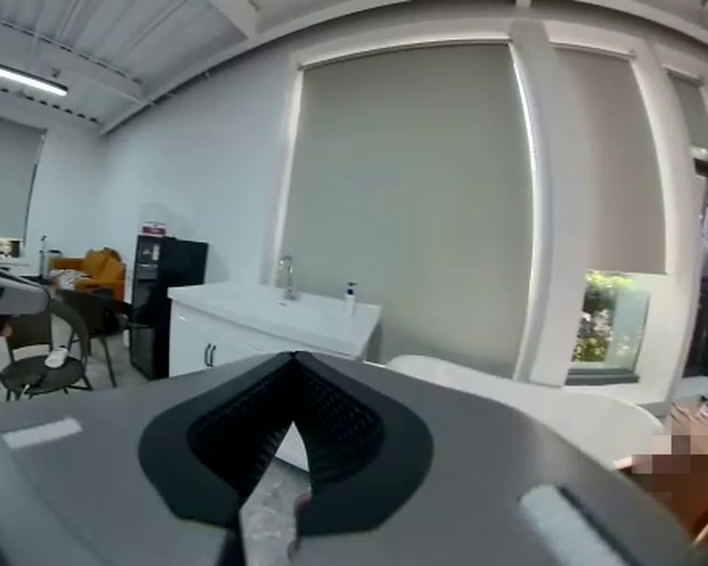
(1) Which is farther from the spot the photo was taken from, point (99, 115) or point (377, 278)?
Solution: point (99, 115)
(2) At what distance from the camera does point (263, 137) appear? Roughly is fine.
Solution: 1.4 m
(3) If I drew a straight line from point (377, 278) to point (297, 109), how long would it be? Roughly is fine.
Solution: 1.4 m
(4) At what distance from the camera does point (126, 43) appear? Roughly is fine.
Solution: 0.9 m
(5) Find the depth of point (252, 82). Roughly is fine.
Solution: 1.4 m
